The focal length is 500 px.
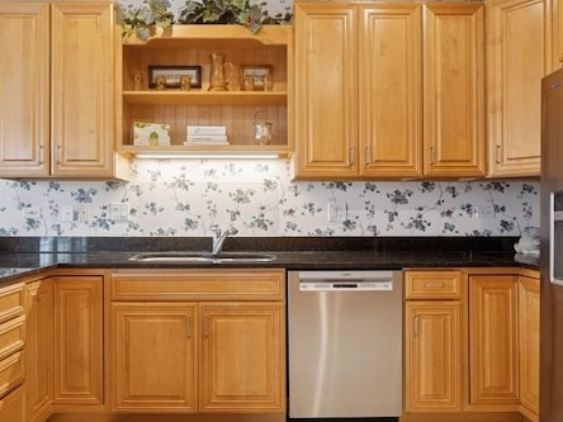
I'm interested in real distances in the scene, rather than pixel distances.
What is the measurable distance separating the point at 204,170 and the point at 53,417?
1.62 metres

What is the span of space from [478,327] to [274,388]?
1094 mm

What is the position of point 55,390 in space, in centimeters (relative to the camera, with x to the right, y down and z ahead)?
(-115, 91, 248)

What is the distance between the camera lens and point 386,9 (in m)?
2.84

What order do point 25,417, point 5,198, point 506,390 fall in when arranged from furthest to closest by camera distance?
1. point 5,198
2. point 506,390
3. point 25,417

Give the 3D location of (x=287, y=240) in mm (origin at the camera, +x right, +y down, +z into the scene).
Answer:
(34, 185, 3170)

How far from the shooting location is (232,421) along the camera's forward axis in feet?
8.41

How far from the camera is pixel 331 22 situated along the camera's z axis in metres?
2.84

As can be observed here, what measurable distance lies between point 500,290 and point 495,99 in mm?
1055

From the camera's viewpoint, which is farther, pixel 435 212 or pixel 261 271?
pixel 435 212

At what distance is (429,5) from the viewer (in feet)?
9.37

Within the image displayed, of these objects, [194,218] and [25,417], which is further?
[194,218]

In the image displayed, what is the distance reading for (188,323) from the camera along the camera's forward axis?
2.50 metres

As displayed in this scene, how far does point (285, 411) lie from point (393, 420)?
22.6 inches

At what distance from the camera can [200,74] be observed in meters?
3.11

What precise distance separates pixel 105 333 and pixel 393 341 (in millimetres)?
1466

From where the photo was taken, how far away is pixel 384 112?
9.32ft

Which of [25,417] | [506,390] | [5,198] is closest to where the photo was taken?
[25,417]

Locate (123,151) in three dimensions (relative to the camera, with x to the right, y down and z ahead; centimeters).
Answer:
(-90, -34, 282)

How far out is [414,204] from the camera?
3.21 meters

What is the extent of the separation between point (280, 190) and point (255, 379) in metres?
1.19

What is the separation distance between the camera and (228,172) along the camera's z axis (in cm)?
316

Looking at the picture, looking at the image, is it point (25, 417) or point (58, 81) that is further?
point (58, 81)
